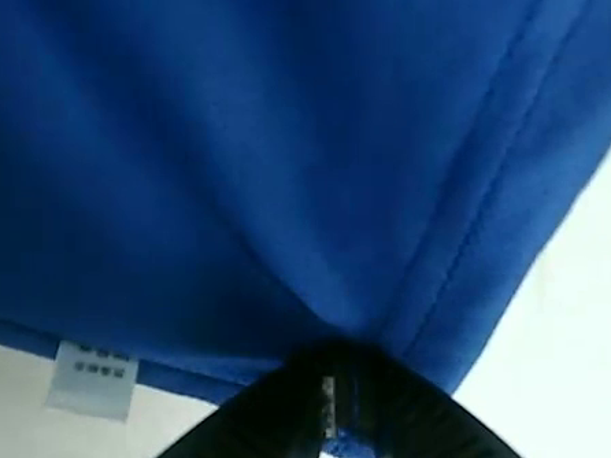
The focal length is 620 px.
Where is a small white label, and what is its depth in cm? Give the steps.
Pixel: (95, 377)
Opposite edges: (54, 373), (131, 392)
Span in the image = √((131 - 54)² + (392 - 373)²) = 79 px
True span ≈ 1.6 cm
Depth = focal length × true span / span in the image = 620 × 1.6 / 79 = 12.6 cm
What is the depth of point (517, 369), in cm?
13.9
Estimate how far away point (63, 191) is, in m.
0.12
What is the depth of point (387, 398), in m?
0.11
